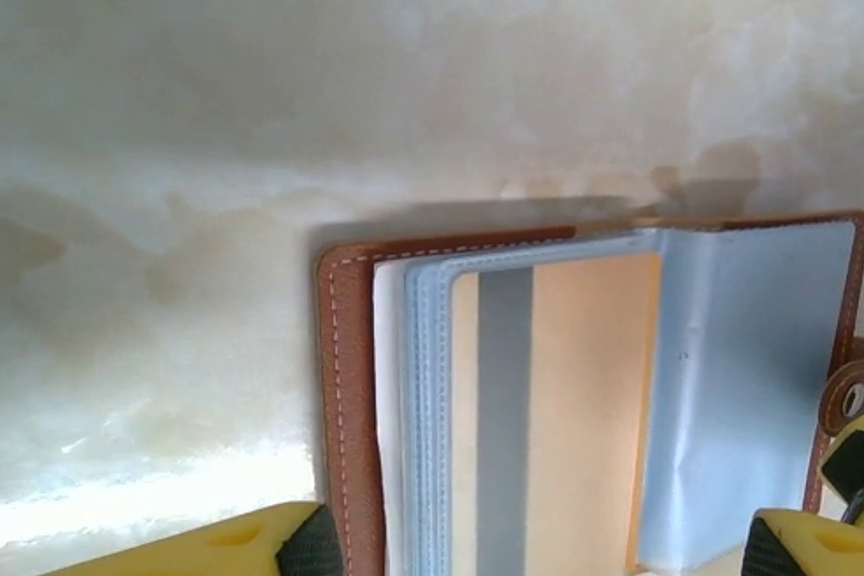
[INFO] TCP to the card holder seen at (345, 457) along tool axis: 0.04 metres
[INFO] the card holder seen at (345, 457) left-right relation to gripper: Left
